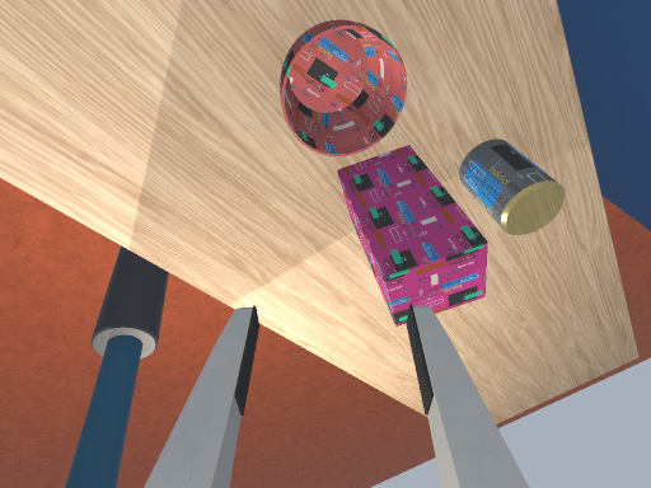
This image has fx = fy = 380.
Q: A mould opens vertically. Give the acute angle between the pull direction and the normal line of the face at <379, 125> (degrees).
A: 86 degrees
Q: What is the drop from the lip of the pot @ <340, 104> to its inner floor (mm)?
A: 70 millimeters
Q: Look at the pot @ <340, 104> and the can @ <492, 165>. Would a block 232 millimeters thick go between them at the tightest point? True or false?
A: false
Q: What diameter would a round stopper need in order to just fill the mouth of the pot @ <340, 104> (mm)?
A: 106 millimeters
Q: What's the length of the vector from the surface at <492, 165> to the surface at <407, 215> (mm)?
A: 150 millimeters
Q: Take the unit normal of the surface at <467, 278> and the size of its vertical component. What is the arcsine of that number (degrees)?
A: 90 degrees
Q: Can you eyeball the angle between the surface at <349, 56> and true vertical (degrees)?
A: 90 degrees
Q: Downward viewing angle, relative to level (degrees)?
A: 48 degrees
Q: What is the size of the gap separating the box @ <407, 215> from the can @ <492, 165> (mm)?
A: 60 millimeters
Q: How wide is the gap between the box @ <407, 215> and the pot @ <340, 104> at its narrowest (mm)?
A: 59 millimeters
